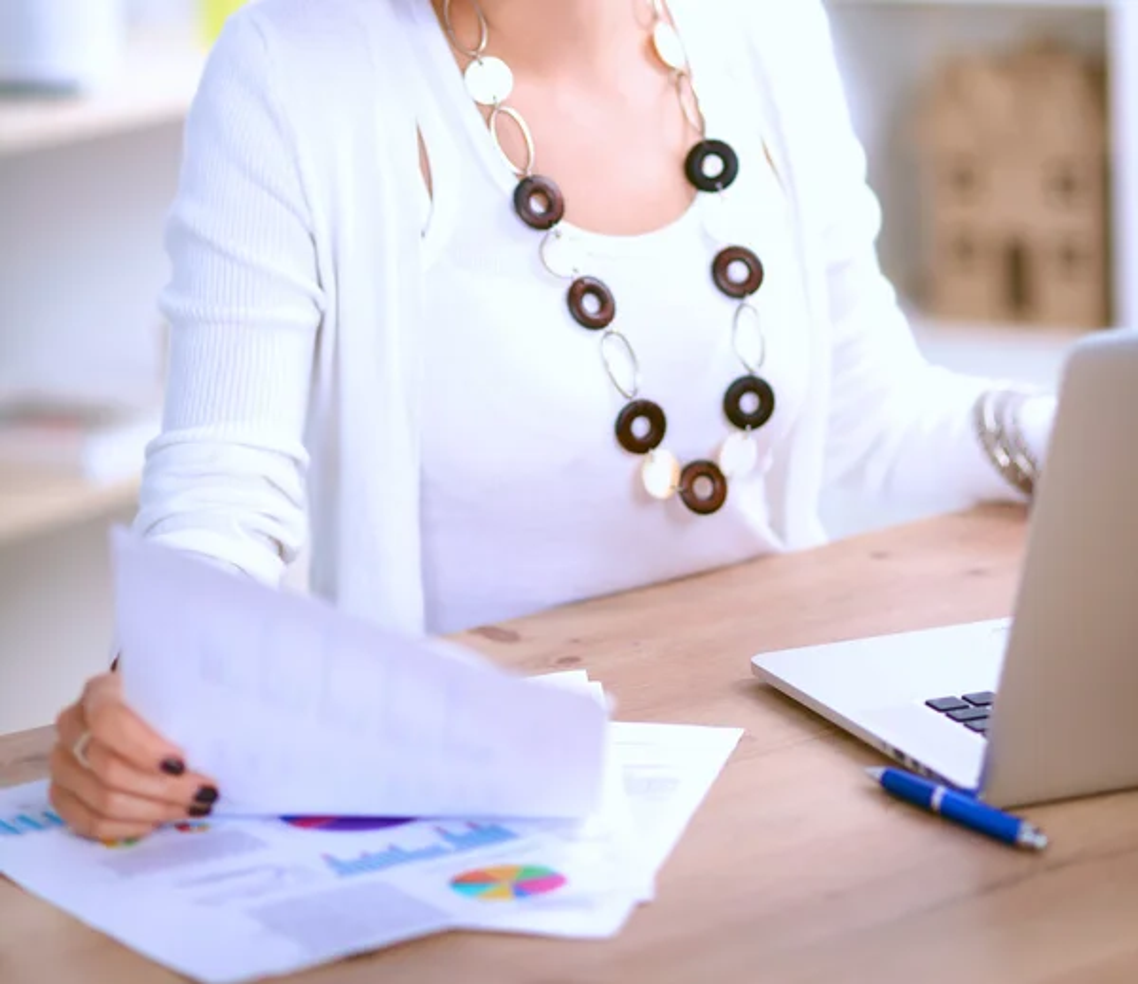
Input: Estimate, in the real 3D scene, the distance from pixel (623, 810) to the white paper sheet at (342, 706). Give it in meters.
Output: 0.168 m
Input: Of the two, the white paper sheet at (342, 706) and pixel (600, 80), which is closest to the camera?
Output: the white paper sheet at (342, 706)
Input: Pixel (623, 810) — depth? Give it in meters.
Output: 1.664 m
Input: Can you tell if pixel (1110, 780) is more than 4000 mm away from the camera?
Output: no
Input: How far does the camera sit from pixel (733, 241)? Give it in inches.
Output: 90.4 in
